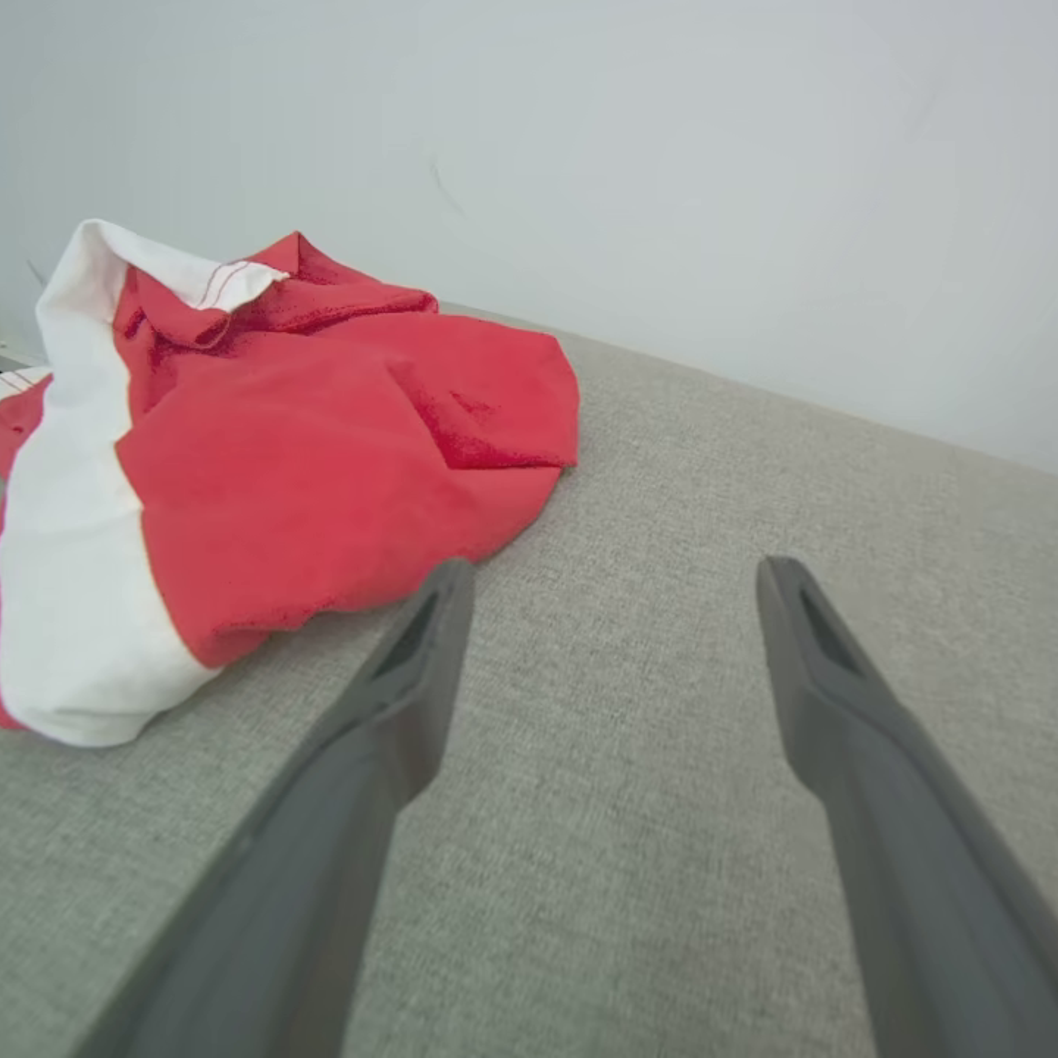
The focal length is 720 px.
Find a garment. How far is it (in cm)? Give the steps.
Position in the image: (284, 438)
Opposite edges: (6, 477), (536, 513)
Size in the image = sqrt((536 - 6)^2 + (513 - 477)^2) = 531 px
True size ≈ 15.2 cm
Depth = focal length * true size / size in the image = 720 * 15.2 / 531 = 20.6 cm
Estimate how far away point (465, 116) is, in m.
0.503
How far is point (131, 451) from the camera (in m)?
0.191
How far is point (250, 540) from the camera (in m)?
0.174
